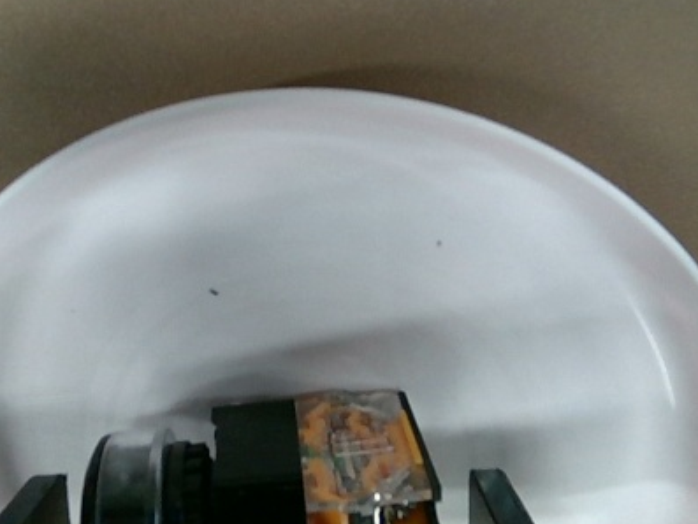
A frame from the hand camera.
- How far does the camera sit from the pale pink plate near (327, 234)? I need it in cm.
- 14.0 cm
